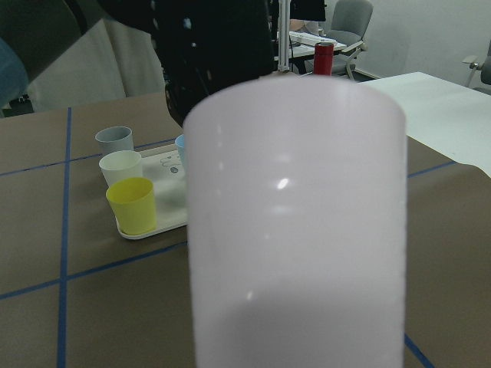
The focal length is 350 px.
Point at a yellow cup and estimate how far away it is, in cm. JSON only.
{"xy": [130, 195], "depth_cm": 62.0}
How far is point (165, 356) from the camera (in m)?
0.431
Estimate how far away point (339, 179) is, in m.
0.122
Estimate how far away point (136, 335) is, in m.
0.456
